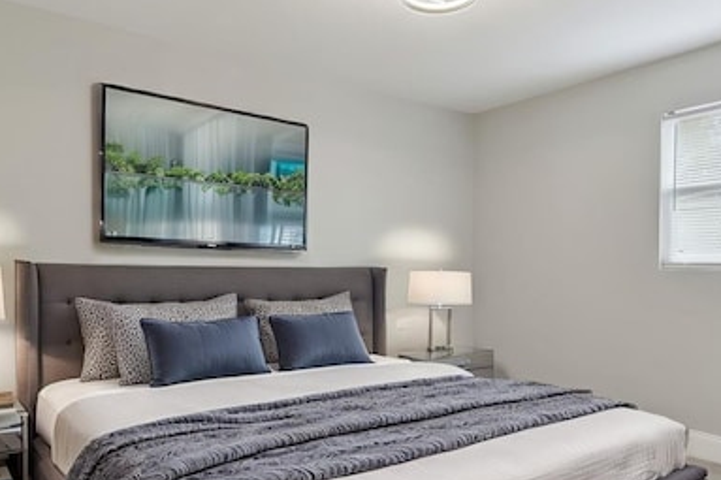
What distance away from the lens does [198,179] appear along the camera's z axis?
3.71 meters

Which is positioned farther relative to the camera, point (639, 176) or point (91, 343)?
point (639, 176)

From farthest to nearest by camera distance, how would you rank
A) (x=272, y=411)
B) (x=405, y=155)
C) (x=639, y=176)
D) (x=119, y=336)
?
(x=405, y=155) → (x=639, y=176) → (x=119, y=336) → (x=272, y=411)

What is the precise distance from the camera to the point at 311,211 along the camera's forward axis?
13.7 feet

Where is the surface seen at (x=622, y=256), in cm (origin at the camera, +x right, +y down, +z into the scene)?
(181, 12, 388)

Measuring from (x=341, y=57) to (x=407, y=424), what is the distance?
8.41ft

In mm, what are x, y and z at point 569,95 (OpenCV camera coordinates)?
(1566, -1076, 4300)

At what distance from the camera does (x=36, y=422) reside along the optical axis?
296cm

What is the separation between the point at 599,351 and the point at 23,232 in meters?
3.62

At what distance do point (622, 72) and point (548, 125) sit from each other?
664 millimetres

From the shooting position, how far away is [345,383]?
112 inches

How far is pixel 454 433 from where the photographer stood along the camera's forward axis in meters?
1.94

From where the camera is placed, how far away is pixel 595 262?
4044mm

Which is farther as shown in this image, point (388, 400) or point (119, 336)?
point (119, 336)

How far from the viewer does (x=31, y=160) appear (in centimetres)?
326

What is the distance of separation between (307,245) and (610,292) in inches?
84.5

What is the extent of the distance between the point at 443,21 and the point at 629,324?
2.30m

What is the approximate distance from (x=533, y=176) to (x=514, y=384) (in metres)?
2.28

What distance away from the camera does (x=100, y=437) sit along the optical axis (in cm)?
200

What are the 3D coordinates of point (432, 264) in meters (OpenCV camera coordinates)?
(0.61, 0.21, 4.82)

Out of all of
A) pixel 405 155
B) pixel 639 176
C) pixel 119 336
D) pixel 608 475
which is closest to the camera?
pixel 608 475

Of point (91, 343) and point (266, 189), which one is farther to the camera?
point (266, 189)

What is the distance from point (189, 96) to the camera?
375 cm
